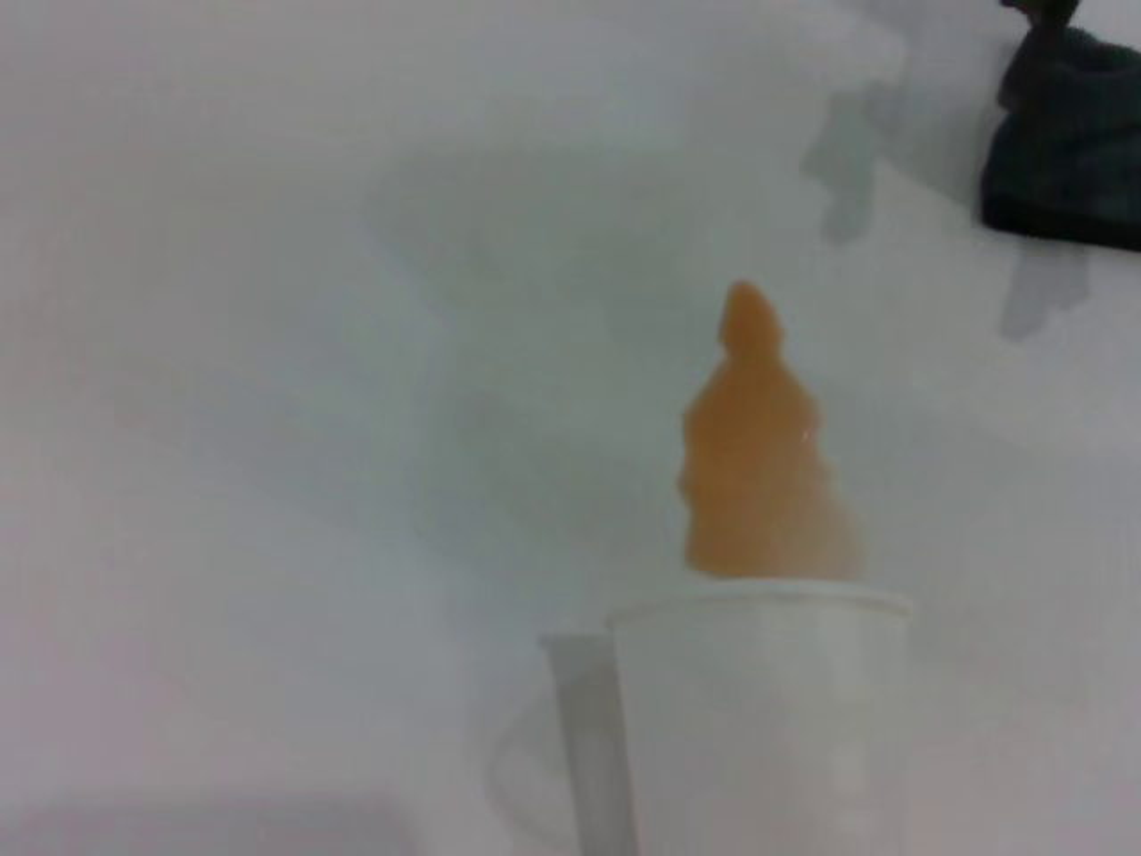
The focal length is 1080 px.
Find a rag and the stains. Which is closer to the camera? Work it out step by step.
Rag: at (1068, 145), depth ≈ 38.1 cm
Stains: at (756, 446), depth ≈ 33.0 cm
Depths: 33.0 < 38.1
Closer: stains
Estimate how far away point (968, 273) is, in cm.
37.1
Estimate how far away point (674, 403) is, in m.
0.335
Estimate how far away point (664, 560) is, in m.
0.309
